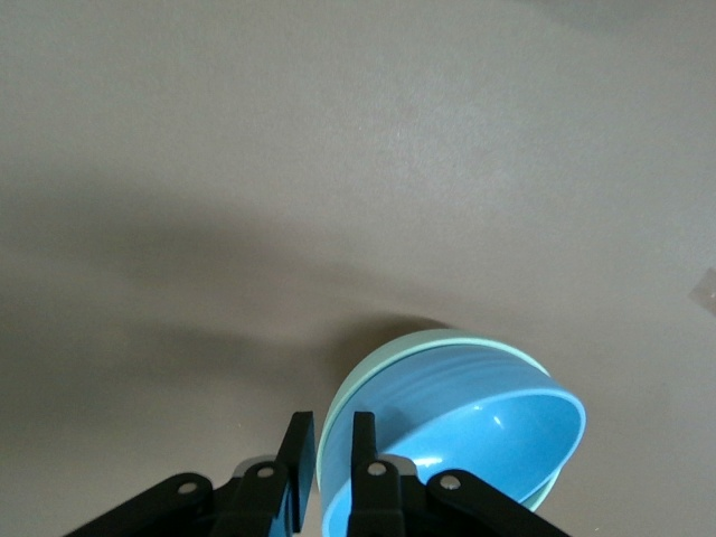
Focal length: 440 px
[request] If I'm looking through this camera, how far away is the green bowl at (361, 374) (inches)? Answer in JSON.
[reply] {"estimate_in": 8.3}
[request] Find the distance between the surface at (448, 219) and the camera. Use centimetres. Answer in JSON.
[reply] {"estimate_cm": 24.8}
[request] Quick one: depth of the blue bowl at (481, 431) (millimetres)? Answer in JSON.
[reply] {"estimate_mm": 240}
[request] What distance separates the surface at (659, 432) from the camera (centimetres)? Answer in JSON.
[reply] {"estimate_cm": 30.5}
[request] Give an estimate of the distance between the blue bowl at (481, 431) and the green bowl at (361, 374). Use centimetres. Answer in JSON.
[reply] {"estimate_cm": 8.3}
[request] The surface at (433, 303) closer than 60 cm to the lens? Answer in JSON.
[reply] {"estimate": true}
